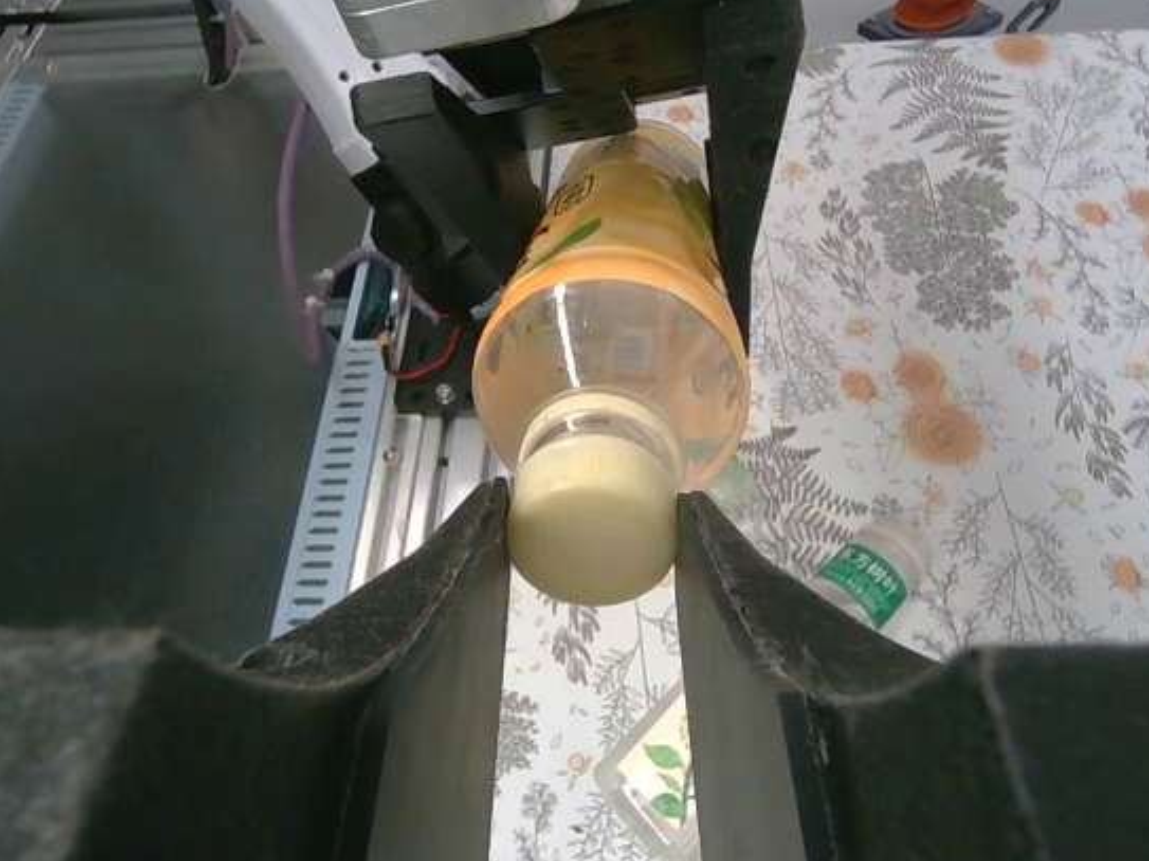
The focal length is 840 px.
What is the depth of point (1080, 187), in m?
0.585
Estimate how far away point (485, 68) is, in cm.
21.1
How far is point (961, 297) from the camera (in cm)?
54.7
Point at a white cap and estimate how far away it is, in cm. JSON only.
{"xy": [593, 498], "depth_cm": 13.7}
